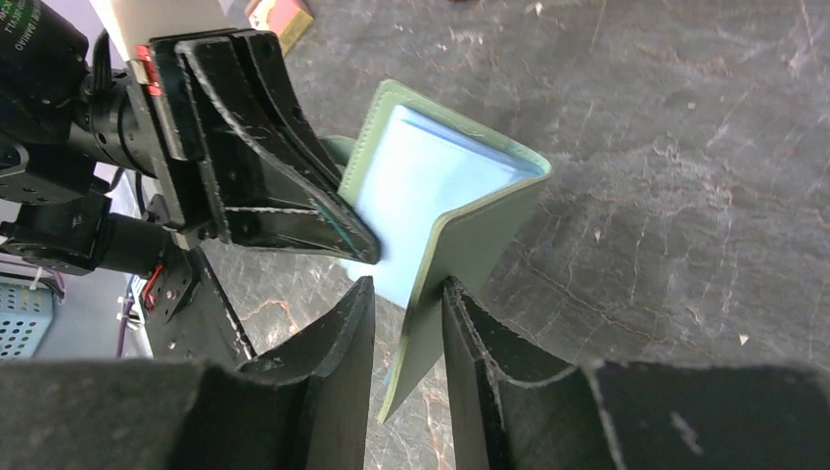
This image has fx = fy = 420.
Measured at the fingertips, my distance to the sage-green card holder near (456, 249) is 0.024 m.
